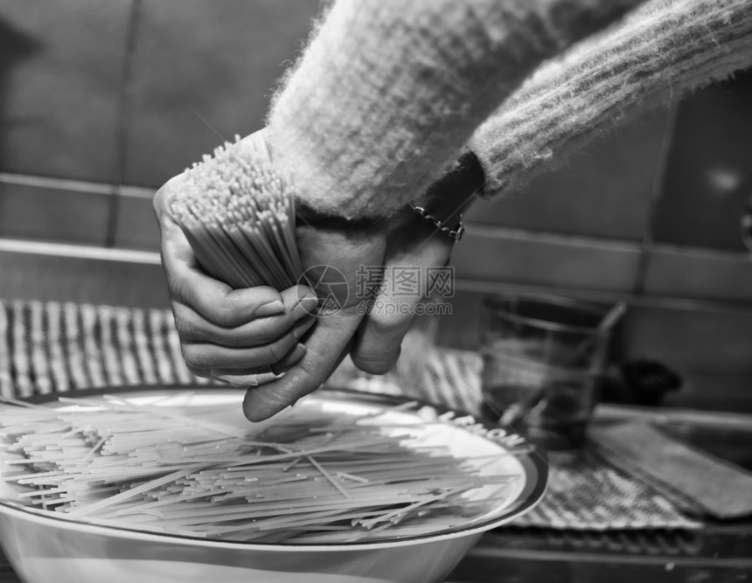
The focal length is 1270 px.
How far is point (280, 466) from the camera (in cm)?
71.8
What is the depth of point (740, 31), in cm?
76.6
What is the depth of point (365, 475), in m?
0.738
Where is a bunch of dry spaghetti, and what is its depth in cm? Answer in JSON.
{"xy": [240, 217], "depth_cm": 61.5}
